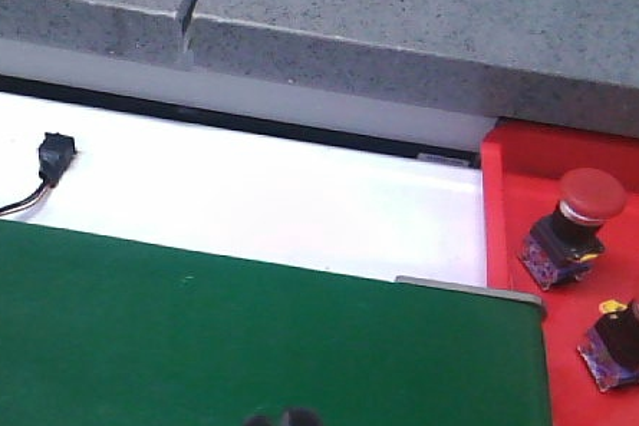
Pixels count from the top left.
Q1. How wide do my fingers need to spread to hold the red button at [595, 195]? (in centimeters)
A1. 3

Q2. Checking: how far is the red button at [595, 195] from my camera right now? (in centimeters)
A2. 40

